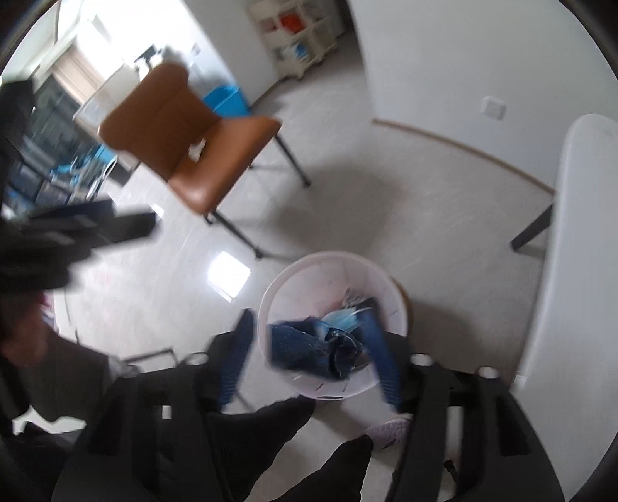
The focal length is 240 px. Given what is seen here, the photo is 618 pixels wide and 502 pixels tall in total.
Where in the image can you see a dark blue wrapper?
(305, 348)

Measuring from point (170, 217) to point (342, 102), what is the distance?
4.624 feet

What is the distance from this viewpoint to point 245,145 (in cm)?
74.3

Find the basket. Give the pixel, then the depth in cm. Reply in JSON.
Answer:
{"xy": [277, 285], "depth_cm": 43.8}

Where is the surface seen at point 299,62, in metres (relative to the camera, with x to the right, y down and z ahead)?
(-0.071, -1.587, 1.514)

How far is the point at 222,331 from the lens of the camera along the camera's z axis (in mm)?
1013

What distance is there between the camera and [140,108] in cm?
66.2

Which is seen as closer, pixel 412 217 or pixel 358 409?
pixel 358 409

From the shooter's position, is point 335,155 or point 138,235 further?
point 335,155

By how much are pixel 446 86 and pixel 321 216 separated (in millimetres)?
861

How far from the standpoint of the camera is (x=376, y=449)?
1.979 ft

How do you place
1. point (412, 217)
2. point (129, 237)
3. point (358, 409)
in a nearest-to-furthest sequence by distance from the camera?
1. point (129, 237)
2. point (358, 409)
3. point (412, 217)

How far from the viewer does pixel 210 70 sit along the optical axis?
135.6 cm

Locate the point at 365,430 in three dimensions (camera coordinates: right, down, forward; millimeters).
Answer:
(209, 652, 678)

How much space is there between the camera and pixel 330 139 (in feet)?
4.074

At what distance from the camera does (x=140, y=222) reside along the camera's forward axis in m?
0.103

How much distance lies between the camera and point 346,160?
1.152 metres

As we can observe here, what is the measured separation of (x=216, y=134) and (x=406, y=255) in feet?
3.008

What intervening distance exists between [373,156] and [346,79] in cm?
91.9
